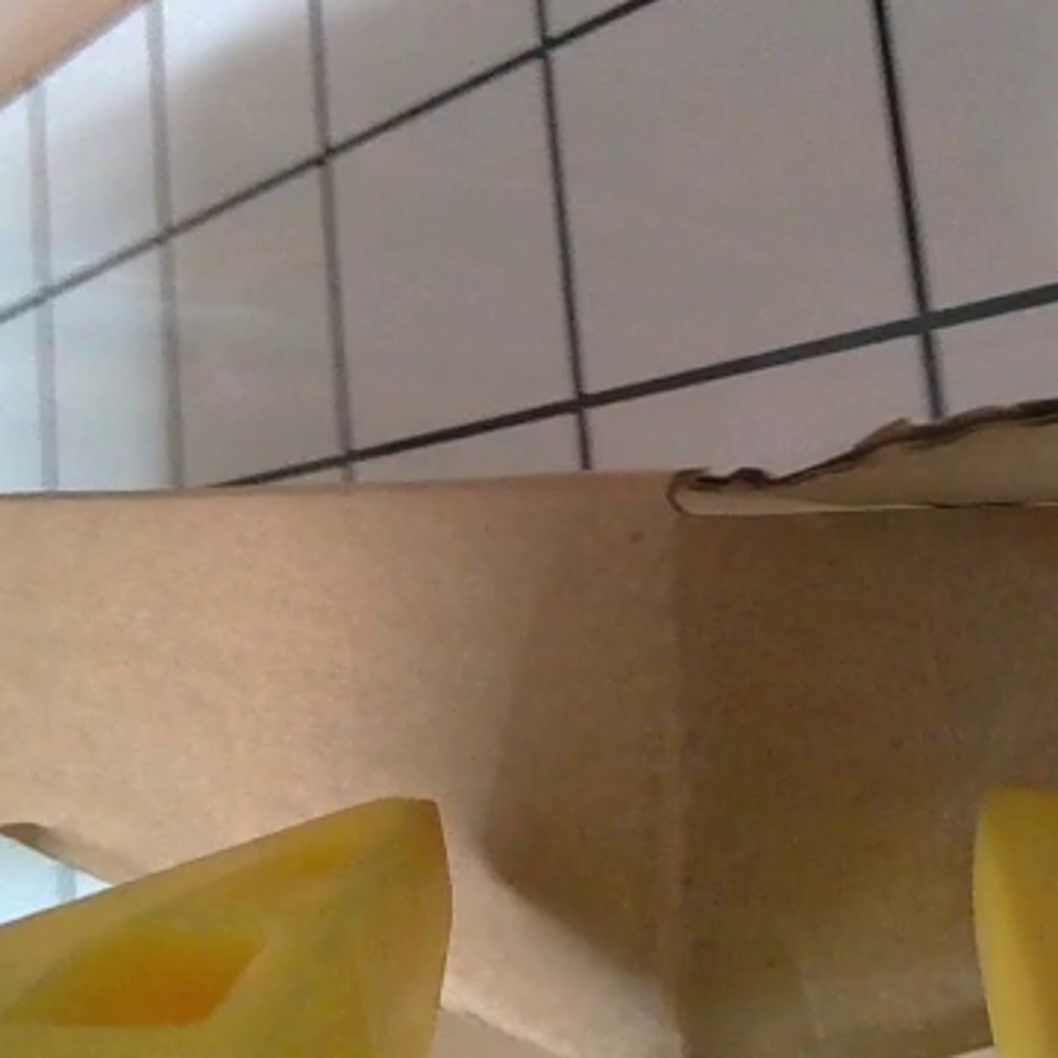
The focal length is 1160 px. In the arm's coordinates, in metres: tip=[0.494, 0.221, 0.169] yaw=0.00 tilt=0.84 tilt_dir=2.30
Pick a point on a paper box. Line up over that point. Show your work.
Paper box: at (703, 736)
Where the gripper would land: (706, 855)
Offset right in the image ≈ 0.002 m
Offset up in the image ≈ 0.009 m
Image right, in the arm's axes = (cos(yaw), sin(yaw)) = (cos(0.00), sin(0.00)) = (1.000, 0.000)
Image up, in the arm's axes = (-sin(yaw), cos(yaw)) = (0.000, 1.000)
Move = offset right * image right + offset up * image up = 0.002 * (1.000, 0.000) + 0.009 * (0.000, 1.000) = (0.002, 0.009) m
Target = tip + move = (0.494, 0.221) + (0.002, 0.009) = (0.496, 0.230) m
Distance to move = sqrt(0.002^2 + 0.009^2) = 0.009 m
Lined up before the move (within 0.02 m)? 0.009 < 0.02, so yes
